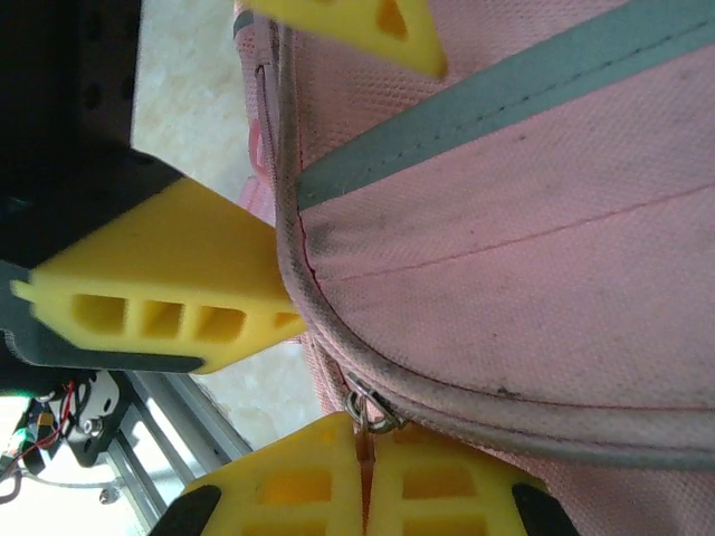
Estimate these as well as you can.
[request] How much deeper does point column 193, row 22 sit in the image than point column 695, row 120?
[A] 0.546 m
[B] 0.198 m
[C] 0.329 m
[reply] C
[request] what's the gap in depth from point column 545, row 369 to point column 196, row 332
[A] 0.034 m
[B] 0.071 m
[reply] A
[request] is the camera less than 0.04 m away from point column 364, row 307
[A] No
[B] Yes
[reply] A
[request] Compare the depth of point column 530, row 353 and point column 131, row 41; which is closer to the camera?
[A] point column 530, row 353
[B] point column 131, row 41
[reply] A
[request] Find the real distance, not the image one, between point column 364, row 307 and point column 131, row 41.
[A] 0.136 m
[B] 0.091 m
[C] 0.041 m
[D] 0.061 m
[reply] B
